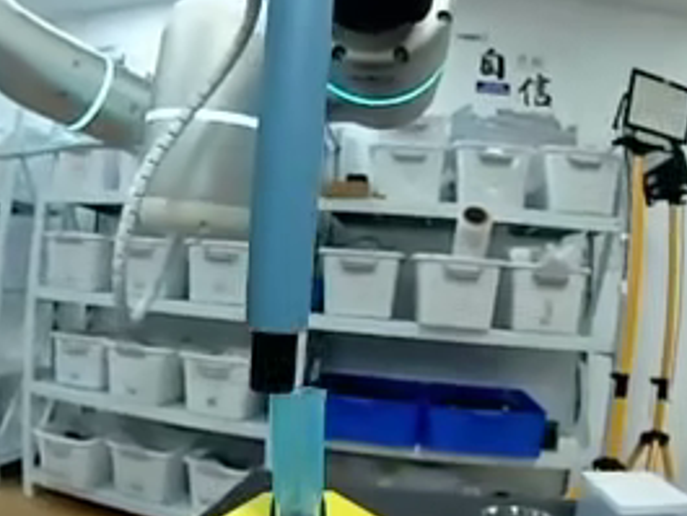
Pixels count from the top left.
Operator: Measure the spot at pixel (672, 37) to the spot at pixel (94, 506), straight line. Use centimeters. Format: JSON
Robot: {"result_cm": 361}
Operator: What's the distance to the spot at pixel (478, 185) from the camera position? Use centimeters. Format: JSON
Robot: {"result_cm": 191}
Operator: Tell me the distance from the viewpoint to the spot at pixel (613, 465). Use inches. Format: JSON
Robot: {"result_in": 61}
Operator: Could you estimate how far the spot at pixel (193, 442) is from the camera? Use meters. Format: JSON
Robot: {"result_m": 2.20}
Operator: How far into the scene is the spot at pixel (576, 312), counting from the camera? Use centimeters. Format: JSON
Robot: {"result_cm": 177}
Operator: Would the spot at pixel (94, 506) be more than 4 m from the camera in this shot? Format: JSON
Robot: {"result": false}
